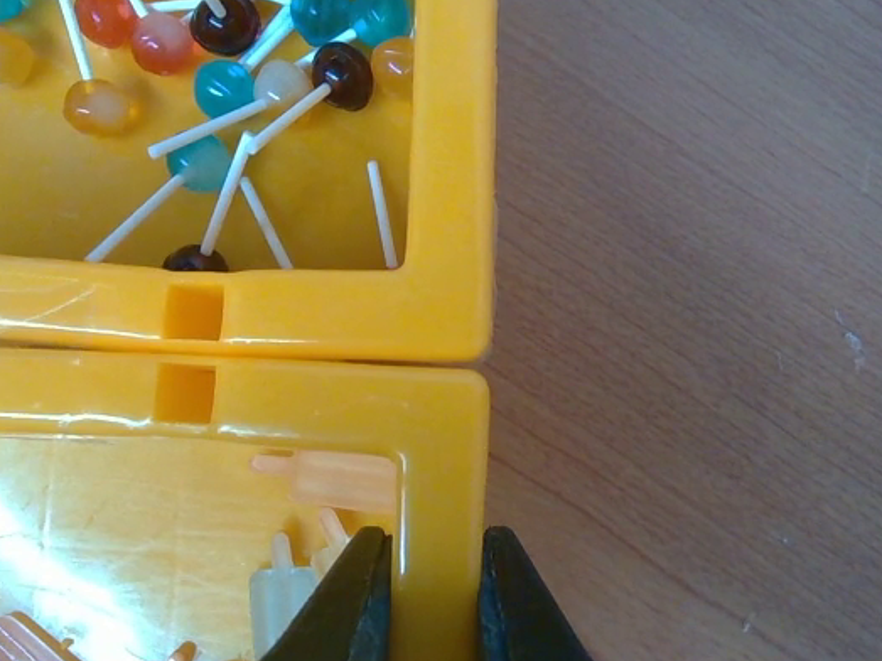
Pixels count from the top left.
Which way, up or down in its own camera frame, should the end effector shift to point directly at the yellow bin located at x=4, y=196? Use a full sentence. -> Aiming the end effector at the yellow bin located at x=4, y=196 requires, in the camera image, a move up.
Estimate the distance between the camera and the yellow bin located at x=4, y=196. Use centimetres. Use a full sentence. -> Measured from the camera, the yellow bin located at x=4, y=196 is 16.0cm away.
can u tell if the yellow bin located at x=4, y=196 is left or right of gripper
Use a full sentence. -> To grasp the yellow bin located at x=4, y=196, the jaws have to slide left.
